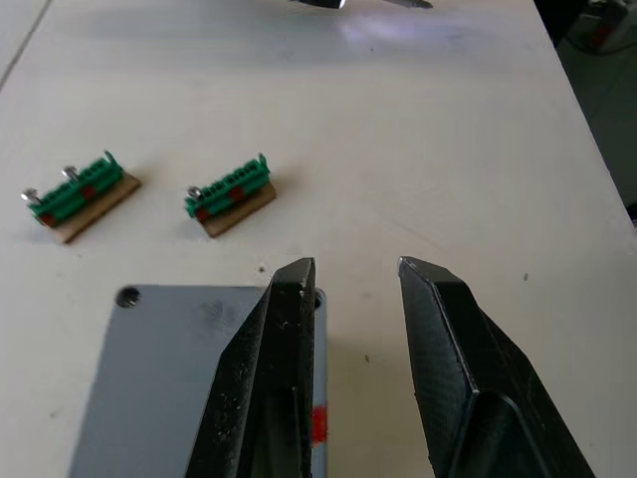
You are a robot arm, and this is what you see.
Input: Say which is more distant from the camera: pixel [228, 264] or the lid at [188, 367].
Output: Pixel [228, 264].
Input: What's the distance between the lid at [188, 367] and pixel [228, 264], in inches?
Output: 3.3 inches.
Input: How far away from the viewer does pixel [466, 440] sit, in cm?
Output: 6.3 centimetres.
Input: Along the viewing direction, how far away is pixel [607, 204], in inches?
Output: 8.8 inches.
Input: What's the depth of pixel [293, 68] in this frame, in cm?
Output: 27.3 centimetres.
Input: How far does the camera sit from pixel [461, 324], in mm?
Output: 68 millimetres.
